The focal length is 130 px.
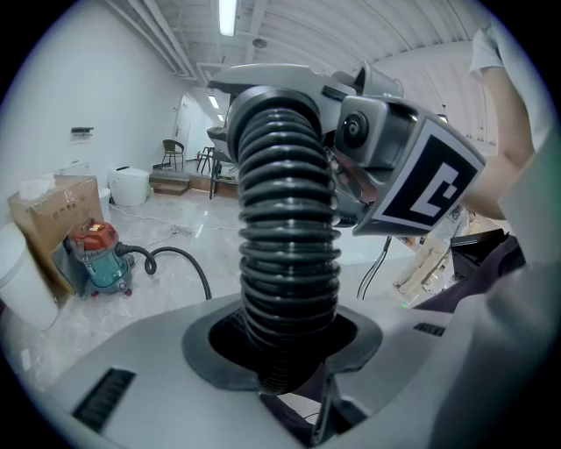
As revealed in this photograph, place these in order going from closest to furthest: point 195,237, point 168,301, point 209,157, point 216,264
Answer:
1. point 168,301
2. point 216,264
3. point 195,237
4. point 209,157

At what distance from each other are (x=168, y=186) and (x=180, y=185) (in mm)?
228

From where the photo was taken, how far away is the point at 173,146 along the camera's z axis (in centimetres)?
223.4

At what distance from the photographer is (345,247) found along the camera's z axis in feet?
2.400

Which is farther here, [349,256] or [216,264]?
[216,264]

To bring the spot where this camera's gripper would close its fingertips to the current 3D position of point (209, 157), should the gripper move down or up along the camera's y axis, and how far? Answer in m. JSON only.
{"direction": "up", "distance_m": 1.743}

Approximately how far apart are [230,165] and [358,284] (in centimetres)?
346.8

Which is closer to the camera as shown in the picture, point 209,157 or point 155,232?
point 155,232

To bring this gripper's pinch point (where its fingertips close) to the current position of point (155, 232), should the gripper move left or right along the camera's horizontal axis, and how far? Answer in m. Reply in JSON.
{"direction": "left", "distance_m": 1.297}

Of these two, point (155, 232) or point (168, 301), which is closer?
point (168, 301)

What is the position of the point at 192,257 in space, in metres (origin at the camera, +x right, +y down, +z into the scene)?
(-0.744, 0.261, 1.013)

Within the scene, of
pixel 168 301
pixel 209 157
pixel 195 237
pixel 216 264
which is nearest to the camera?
pixel 168 301

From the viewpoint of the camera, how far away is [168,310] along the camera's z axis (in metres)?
0.594

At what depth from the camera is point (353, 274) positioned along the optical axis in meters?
0.675

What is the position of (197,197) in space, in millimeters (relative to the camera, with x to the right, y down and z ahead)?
(-1482, -540, 2178)

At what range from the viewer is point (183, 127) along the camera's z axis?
2910 mm

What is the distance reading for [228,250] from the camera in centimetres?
126.2

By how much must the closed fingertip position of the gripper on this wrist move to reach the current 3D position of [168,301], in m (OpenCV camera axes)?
(-0.715, 0.423, 0.530)

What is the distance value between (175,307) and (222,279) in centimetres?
39.2

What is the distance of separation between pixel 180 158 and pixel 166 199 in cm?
209.0

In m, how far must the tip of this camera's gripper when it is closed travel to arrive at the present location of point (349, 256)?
0.663

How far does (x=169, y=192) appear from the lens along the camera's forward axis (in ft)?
6.412

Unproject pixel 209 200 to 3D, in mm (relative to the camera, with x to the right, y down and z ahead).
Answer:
(-1253, -484, 2202)

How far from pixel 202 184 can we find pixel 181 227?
1568 mm

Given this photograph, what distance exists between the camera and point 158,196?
176.9 centimetres

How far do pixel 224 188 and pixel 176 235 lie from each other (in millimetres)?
1740

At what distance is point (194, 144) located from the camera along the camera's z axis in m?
4.078
